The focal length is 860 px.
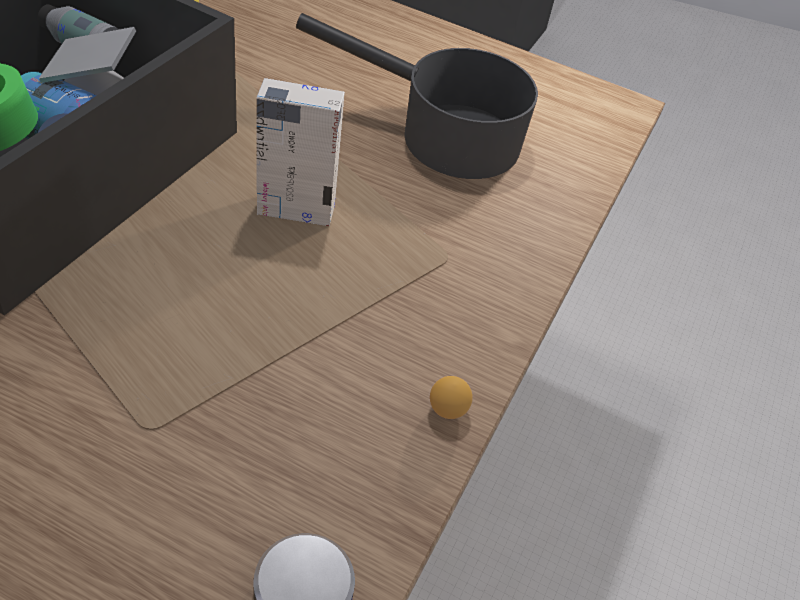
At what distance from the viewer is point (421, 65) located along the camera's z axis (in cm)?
116.4

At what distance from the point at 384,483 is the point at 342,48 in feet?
2.00

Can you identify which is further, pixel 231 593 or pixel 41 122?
pixel 41 122

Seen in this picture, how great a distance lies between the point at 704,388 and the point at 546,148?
1.01 m

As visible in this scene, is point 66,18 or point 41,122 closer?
point 41,122

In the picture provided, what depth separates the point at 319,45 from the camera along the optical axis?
1323 millimetres

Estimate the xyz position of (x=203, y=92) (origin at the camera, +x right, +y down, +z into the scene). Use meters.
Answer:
(-0.239, -0.252, 1.041)

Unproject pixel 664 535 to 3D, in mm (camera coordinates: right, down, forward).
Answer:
(530, 472, 1718)

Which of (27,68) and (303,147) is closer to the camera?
(303,147)

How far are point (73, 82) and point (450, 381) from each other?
0.60 metres

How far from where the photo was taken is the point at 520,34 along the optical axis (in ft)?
8.72

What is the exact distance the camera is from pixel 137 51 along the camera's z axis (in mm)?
1132

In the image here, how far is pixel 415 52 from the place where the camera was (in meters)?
1.34

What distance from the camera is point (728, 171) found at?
8.411ft

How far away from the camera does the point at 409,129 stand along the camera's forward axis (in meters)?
1.16

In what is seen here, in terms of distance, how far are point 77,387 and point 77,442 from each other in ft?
0.21

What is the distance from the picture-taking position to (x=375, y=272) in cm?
101.0
